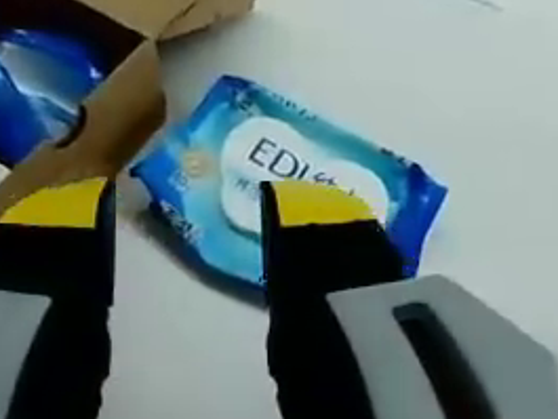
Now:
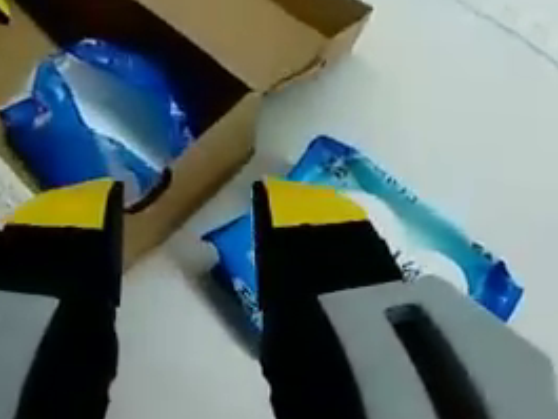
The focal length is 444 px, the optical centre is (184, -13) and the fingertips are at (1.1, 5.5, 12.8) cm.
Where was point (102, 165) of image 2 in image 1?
[37, 120]
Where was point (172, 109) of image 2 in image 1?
[91, 72]
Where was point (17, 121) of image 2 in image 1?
out of view
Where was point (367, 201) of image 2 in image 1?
[273, 125]
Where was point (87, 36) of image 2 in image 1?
[17, 28]
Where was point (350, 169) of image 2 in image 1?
[253, 100]
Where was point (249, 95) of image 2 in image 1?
[144, 43]
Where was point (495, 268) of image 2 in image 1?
[411, 171]
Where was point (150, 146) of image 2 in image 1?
[74, 100]
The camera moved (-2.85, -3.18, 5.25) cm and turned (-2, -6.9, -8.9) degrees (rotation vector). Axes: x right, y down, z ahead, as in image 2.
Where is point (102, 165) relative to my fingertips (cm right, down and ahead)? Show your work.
In image 1: (37, 120)
Lens distortion: noticeable, but triangulation still works here
With the camera's turn undone = (37, 120) rotated by (2, 6.9, 8.9) degrees = (79, 80)
Disparity in y = 80 - 165 = -85 px
Pixels from centre = 80 - (-13) = 93 px
Depth = (focal length * move down - pixels from centre * move ahead) / disparity = (444 * (-3.18) - 93 * 5.25) / (-85) = (-1411.92 - 488.25) / (-85) = -1900.17 / (-85) = 22.4 cm
Right of the camera: about -4.5 cm
Down from the camera: about 9.6 cm
From the fingertips = (right, down, depth) - fingertips = (-4.5, 9.6, 22.4) - (1.1, 5.5, 12.8) = (-5.6, 4.1, 9.6) cm
Would closing now pinch that exact spot? no
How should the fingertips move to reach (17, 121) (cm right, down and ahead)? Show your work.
In image 1: out of view, so can't triangulate
Estimated depth: about 25.8 cm
Right of the camera: about -10.6 cm
Down from the camera: about 8.4 cm
From the fingertips = (right, down, depth) - fingertips = (-10.6, 8.4, 25.8) - (1.1, 5.5, 12.8) = (-11.7, 2.9, 13.0) cm
Would closing now pinch that exact spot? no
